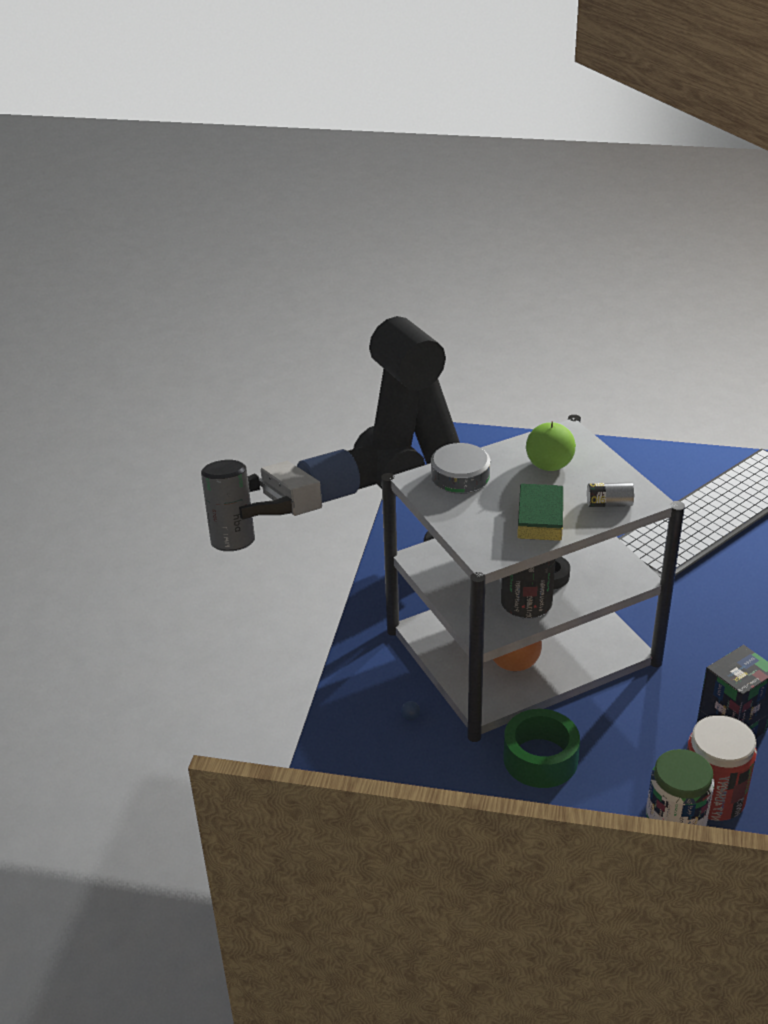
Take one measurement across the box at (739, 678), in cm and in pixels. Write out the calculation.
Actual span ≈ 10.5 cm
Endpoints: (733, 717), (745, 646)
Span in the image = √((745 − 733)² + (717 − 646)²) = 72 px
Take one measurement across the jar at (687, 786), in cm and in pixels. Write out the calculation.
Actual span ≈ 7.7 cm
Endpoints: (650, 781), (712, 790)
Span in the image = √((712 − 650)² + (790 − 781)²) = 63 px
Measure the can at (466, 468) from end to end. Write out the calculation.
Actual span ≈ 8.2 cm
Endpoints: (431, 468), (489, 468)
Span in the image = 489 − 431 = 58 px
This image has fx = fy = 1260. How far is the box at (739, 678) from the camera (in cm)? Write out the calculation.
Depth = focal length × actual span / span in the image = 1260 × 10.5 / 72 = 183.8 cm
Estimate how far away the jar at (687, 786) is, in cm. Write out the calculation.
Depth = focal length × actual span / span in the image = 1260 × 7.7 / 63 = 154.0 cm
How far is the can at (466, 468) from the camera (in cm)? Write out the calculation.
Depth = focal length × actual span / span in the image = 1260 × 8.2 / 58 = 178.1 cm
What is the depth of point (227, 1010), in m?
2.445
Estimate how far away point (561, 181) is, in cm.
562.0
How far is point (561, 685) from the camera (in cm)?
188.6
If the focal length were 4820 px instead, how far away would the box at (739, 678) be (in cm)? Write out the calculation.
Depth = focal length × actual span / span in the image = 4820 × 10.5 / 72 = 702.9 cm
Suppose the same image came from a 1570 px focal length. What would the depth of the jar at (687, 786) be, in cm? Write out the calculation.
Depth = focal length × actual span / span in the image = 1570 × 7.7 / 63 = 191.9 cm
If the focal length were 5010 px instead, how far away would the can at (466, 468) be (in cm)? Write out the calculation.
Depth = focal length × actual span / span in the image = 5010 × 8.2 / 58 = 708.3 cm
